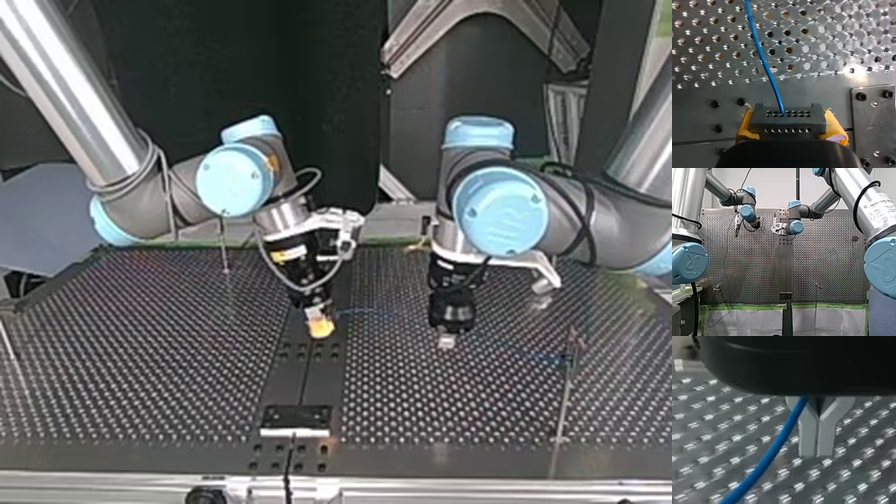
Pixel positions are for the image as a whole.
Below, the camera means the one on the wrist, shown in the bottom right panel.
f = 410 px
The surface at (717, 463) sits 25.9 cm from the camera.
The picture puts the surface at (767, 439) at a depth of 27.9 cm.
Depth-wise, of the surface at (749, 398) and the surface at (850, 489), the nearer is the surface at (850, 489).
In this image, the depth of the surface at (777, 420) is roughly 29.4 cm.
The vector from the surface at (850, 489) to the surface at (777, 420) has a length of 7.4 cm.
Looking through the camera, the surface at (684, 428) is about 27.9 cm away.
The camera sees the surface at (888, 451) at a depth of 28.1 cm.
